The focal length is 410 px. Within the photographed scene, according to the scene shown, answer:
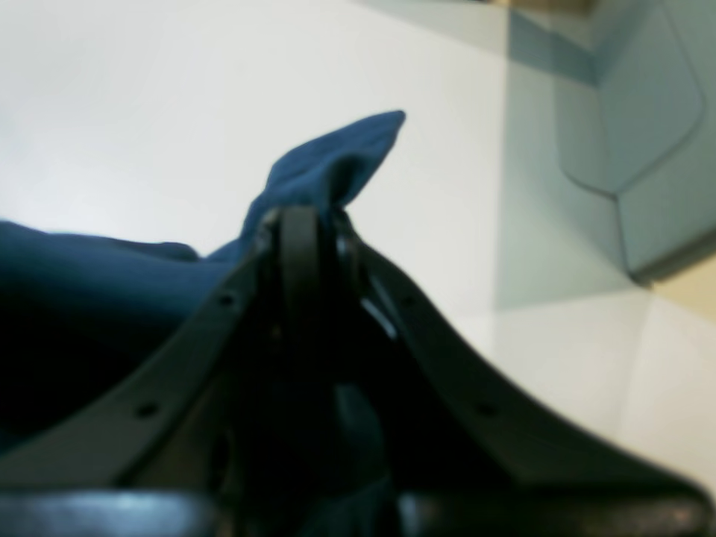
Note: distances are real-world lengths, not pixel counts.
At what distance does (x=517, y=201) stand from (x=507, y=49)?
0.265 metres

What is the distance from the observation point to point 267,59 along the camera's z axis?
1.274ft

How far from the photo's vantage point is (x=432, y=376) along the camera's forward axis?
0.213 ft

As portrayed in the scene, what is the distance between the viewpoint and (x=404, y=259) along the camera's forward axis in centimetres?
31.7

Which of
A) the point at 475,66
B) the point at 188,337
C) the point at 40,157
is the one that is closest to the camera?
the point at 188,337

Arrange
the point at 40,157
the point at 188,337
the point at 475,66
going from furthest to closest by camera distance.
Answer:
the point at 475,66, the point at 40,157, the point at 188,337

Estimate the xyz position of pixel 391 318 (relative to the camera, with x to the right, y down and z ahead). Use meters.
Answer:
(0.006, 0.010, 0.081)

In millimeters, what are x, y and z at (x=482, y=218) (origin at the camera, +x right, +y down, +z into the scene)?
(107, -44, 368)

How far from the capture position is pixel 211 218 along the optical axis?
0.283 metres

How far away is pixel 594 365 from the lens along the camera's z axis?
32.1 cm

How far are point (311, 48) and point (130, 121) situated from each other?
204 millimetres

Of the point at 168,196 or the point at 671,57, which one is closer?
the point at 168,196

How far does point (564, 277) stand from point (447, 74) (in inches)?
10.25

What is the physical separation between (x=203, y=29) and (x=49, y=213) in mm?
243

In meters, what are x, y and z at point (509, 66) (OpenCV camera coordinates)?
(0.185, -0.250, 0.521)

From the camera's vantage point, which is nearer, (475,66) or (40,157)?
(40,157)

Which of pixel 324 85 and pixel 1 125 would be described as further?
pixel 324 85

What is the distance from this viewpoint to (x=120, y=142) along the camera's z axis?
11.48 inches

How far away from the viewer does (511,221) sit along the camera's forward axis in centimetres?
37.7

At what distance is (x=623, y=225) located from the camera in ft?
1.379

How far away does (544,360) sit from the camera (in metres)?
0.309

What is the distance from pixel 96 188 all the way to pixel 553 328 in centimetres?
34.9

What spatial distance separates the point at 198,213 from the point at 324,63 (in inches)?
9.00
